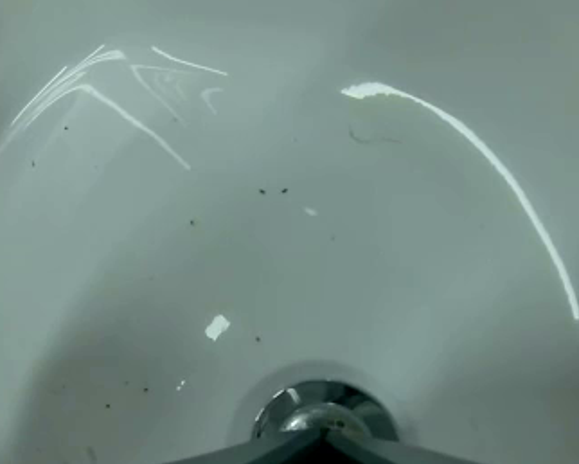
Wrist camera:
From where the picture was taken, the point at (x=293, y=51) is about 17.9 centimeters away.
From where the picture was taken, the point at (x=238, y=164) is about 17.2 centimeters away.
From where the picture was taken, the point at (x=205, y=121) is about 19.4 centimeters away.
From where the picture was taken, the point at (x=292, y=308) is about 12.8 centimeters away.
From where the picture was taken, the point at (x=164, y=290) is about 14.8 centimeters away.
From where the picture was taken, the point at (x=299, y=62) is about 17.6 centimeters away.
